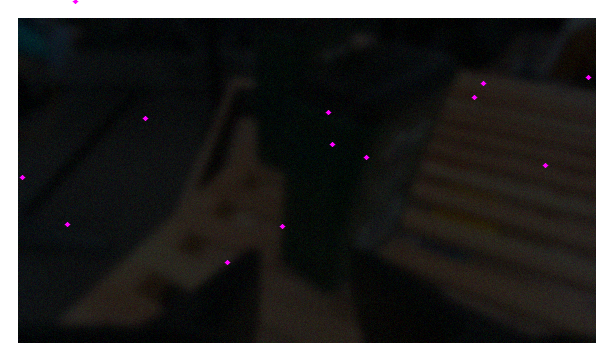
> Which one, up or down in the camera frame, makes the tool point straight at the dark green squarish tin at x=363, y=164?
Up.
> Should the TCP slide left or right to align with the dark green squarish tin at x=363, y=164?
Right.
